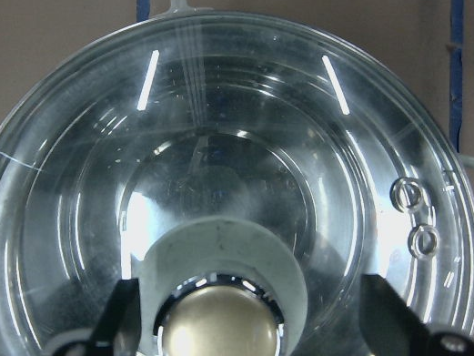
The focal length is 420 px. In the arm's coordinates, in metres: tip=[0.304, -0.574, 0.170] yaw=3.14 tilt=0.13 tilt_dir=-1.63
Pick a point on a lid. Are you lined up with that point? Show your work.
Lid: at (294, 182)
Spot straight below the gripper: (247, 290)
Offset right in the image ≈ 0.042 m
Offset up in the image ≈ 0.028 m
Image right, in the arm's axes = (cos(yaw), sin(yaw)) = (cos(3.14), sin(3.14)) = (-1.000, 0.002)
Image up, in the arm's axes = (-sin(yaw), cos(yaw)) = (-0.002, -1.000)
Move = offset right · image right + offset up · image up = 0.042 · (-1.000, 0.002) + 0.028 · (-0.002, -1.000) = (-0.042, -0.028) m
New position = tip + move = (0.304, -0.574) + (-0.042, -0.028) = (0.262, -0.602) m
Length of the move = √((-0.042)² + (-0.028)²) = 0.050 m
Lined up (within 0.02 m)? 0.050 ≥ 0.02, so no
